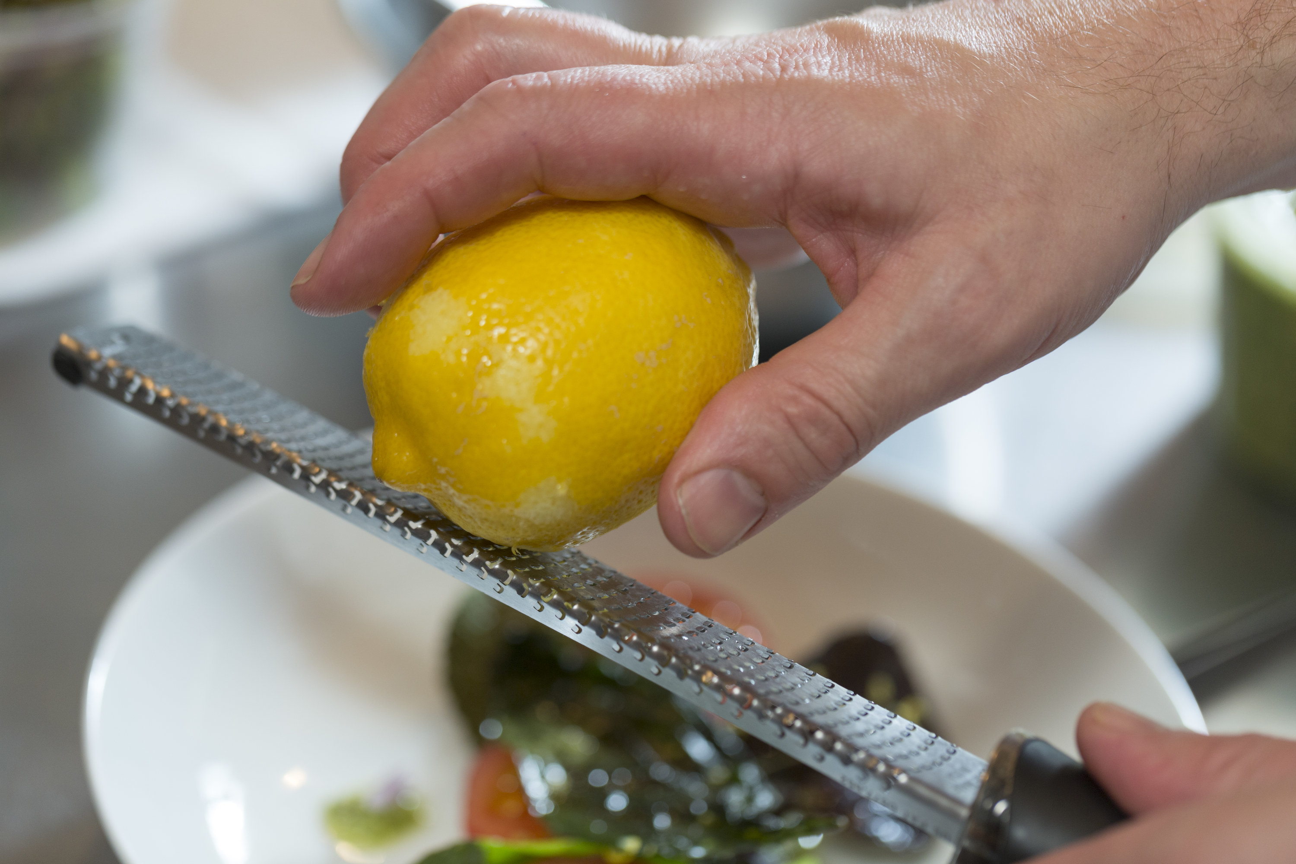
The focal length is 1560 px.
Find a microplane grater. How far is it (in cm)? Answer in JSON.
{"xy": [541, 579], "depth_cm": 32.3}
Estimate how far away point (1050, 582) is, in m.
0.479
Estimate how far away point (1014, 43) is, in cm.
33.3
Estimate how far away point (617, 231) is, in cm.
31.4
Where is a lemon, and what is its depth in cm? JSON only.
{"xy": [555, 364], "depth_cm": 29.7}
